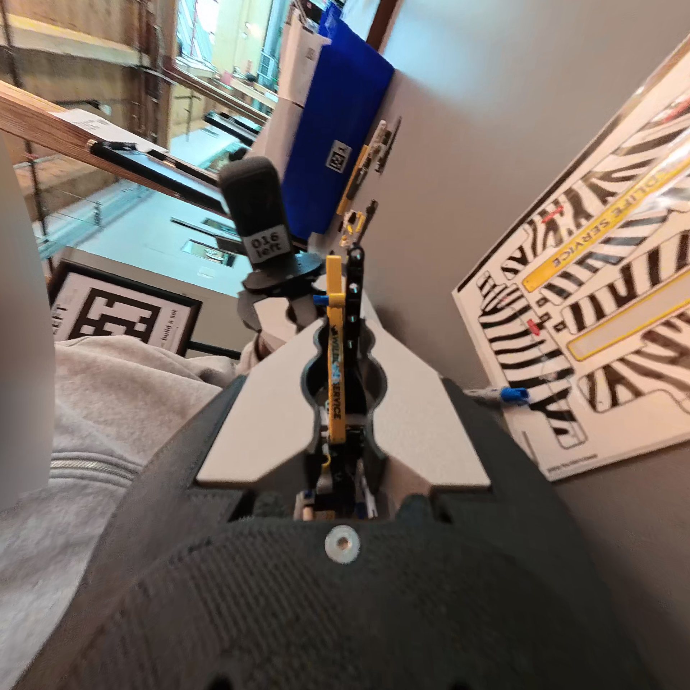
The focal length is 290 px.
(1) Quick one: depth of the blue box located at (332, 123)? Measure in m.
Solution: I'd estimate 0.455 metres.
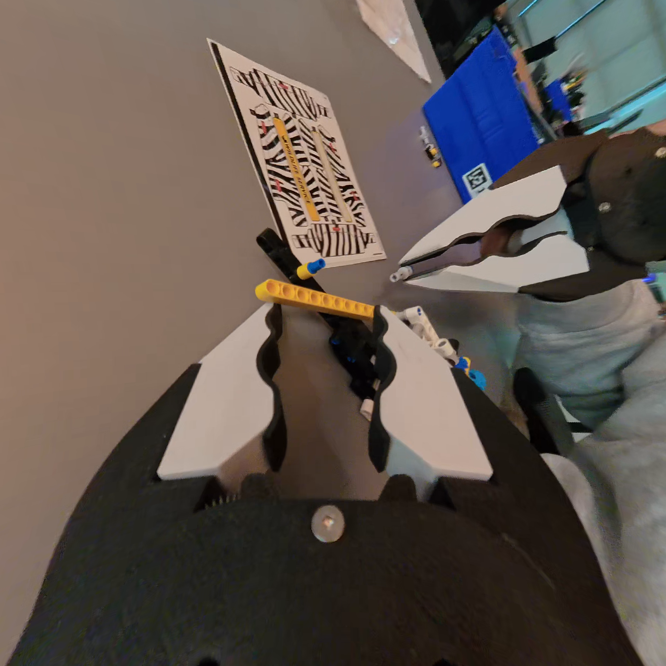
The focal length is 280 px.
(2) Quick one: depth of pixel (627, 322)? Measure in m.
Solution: I'd estimate 0.266 metres.
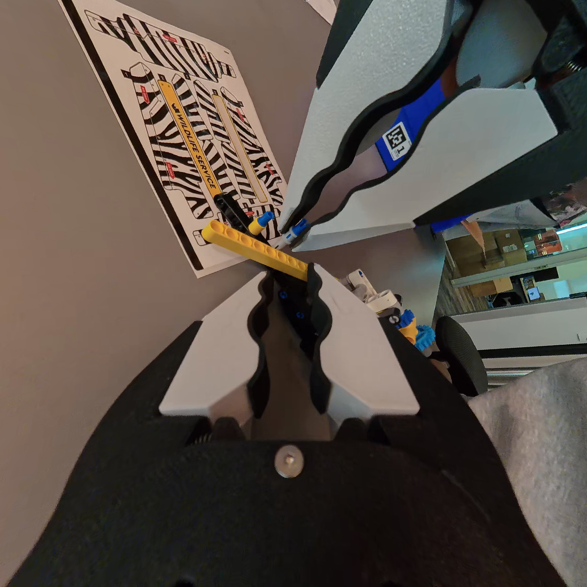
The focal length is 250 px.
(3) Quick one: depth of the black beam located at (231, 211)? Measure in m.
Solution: I'd estimate 0.142 metres.
